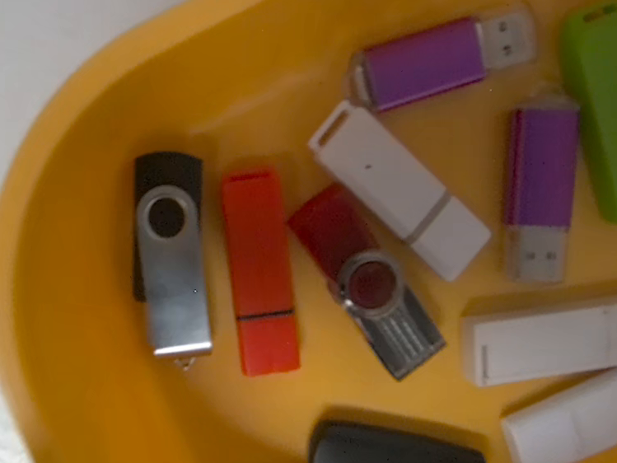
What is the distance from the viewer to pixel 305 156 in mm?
164

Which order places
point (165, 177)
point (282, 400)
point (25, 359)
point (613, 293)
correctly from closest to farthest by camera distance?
1. point (25, 359)
2. point (165, 177)
3. point (282, 400)
4. point (613, 293)

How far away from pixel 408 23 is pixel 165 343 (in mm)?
106

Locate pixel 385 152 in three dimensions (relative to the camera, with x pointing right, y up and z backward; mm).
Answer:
(19, 20, -160)

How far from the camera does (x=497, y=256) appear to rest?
0.183 metres

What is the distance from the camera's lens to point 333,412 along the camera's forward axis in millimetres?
175

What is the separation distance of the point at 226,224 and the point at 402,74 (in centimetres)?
6.0

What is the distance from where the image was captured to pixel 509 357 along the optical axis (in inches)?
7.02

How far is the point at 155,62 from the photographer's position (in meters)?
0.095

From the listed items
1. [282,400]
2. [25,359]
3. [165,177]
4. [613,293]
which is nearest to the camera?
[25,359]

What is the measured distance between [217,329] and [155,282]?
0.084ft

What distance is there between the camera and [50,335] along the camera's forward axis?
10.2 cm

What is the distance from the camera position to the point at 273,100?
160 millimetres

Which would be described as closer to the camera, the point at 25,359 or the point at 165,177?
the point at 25,359

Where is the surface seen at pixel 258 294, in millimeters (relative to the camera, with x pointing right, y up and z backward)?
(-15, -16, -156)

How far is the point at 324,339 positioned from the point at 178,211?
0.058 metres

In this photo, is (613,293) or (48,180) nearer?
(48,180)

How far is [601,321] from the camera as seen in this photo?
0.607ft

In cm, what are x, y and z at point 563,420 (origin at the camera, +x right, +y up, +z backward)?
(7.1, -5.2, -18.6)

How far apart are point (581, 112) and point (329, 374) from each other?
9.7 centimetres

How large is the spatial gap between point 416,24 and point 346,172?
0.044 m

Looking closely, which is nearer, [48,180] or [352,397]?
[48,180]

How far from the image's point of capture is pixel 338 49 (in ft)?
0.527
